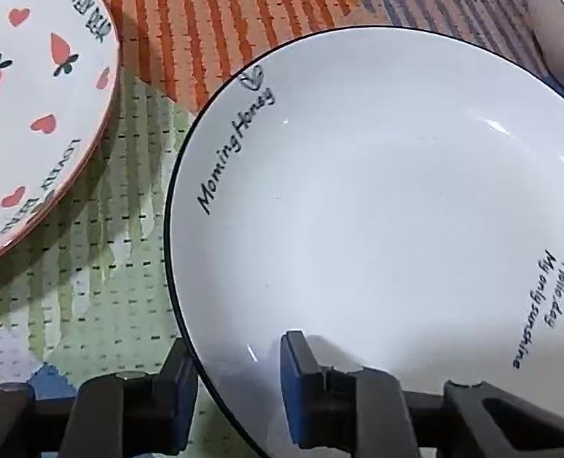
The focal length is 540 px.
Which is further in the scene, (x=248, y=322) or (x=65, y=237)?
(x=65, y=237)

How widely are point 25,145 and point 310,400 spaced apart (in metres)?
0.171

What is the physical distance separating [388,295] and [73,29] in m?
0.182

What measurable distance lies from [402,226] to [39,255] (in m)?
0.142

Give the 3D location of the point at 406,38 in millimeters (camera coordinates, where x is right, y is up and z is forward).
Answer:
(53, 78, 211)

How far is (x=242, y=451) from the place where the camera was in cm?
18.3

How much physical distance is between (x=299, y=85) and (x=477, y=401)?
13.9 cm

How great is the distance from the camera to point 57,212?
8.27 inches

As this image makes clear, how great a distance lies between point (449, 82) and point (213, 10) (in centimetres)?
13.3

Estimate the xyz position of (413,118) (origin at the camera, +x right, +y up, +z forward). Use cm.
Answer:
(5.4, 4.5, 21.4)

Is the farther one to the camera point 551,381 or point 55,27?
point 55,27

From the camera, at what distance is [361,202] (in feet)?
0.658

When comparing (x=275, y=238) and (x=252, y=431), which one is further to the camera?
(x=275, y=238)

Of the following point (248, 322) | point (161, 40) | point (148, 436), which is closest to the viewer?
point (148, 436)

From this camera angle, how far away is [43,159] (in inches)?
8.16

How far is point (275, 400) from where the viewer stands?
0.154 metres

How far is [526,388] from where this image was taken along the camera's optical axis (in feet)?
0.591

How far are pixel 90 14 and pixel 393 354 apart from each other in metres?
0.192

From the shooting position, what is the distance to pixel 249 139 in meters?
0.188

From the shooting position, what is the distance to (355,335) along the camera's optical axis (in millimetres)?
180

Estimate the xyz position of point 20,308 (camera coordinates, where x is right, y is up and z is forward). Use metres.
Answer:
(-0.100, -0.031, 0.191)

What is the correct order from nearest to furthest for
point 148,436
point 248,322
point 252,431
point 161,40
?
point 148,436 < point 252,431 < point 248,322 < point 161,40

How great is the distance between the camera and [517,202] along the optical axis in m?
0.211
